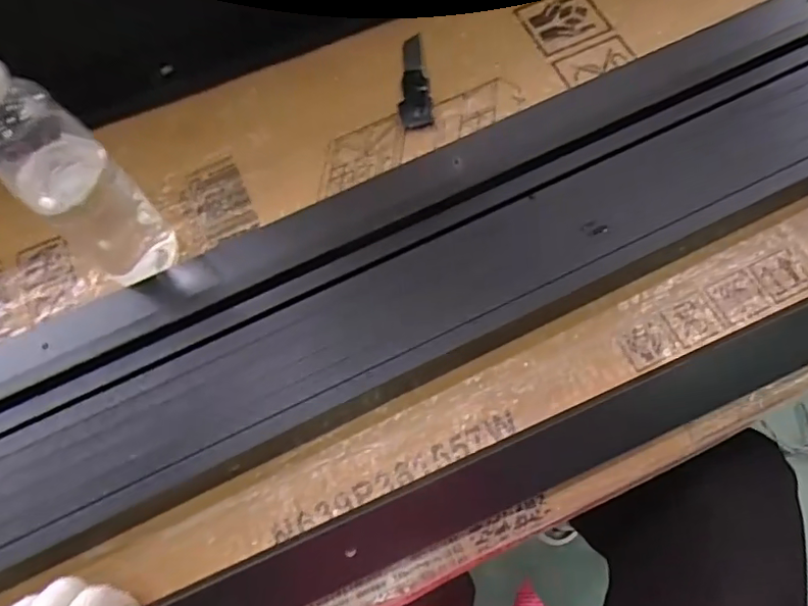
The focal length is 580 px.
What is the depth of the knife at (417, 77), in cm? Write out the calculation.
Opposite edges: (405, 40), (418, 129)
Physical size across the view ≈ 7.3 cm
Size in pixels = sqrt((418 - 405)^2 + (129 - 40)^2) = 90 px
Depth = focal length * physical size / size in pixels = 580 * 7.3 / 90 = 47.0 cm
